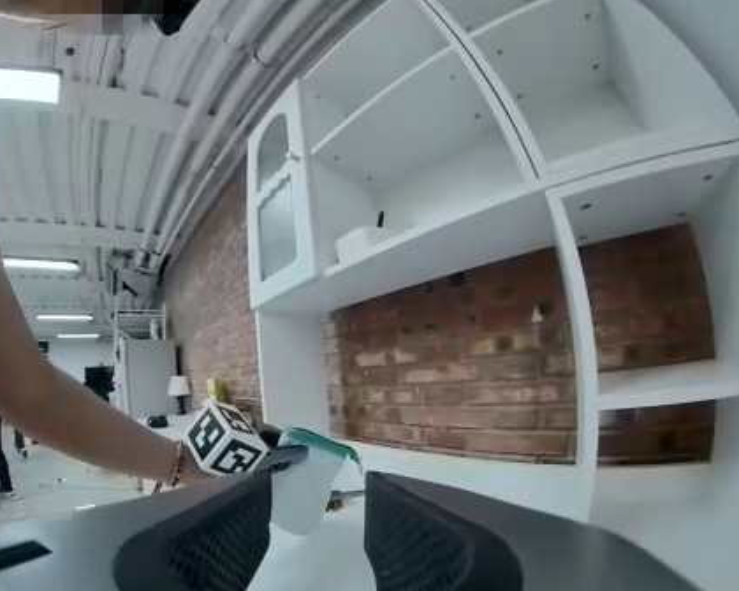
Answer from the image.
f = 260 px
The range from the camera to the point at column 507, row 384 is 22.8 inches.
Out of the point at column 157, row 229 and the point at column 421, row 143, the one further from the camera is the point at column 157, row 229.
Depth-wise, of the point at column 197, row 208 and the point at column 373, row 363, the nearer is the point at column 373, row 363.
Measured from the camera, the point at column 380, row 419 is 30.2 inches away.
